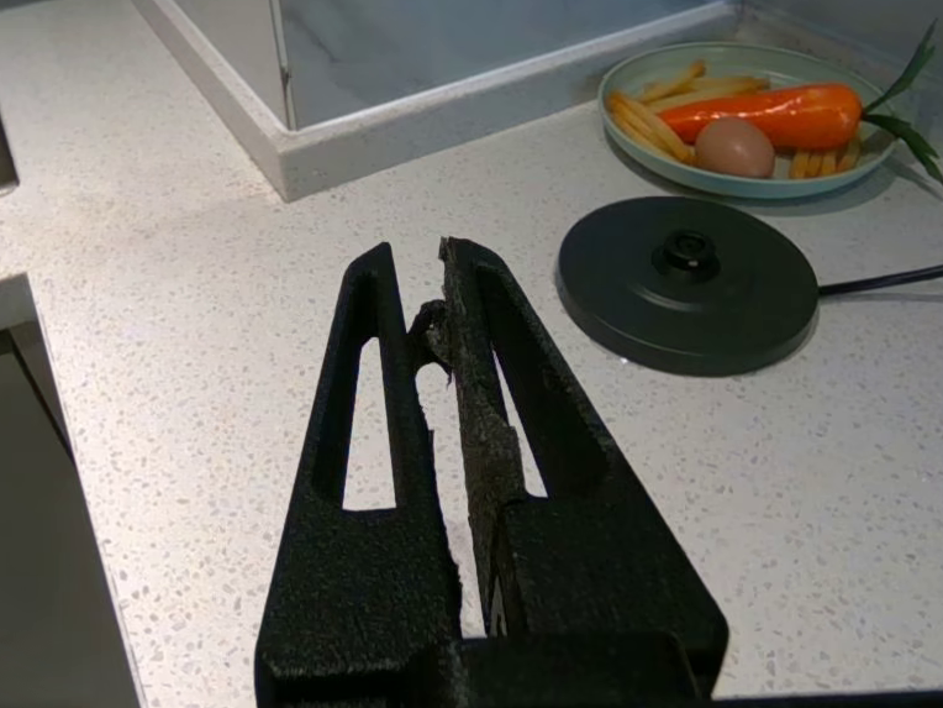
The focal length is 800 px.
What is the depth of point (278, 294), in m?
0.468
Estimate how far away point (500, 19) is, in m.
0.549
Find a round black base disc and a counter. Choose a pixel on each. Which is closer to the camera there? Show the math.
Round black base disc: pixel (685, 287), depth ≈ 42.0 cm
Counter: pixel (196, 210), depth ≈ 53.7 cm
Comparison: 42.0 < 53.7
Closer: round black base disc
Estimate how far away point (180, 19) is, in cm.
67.1
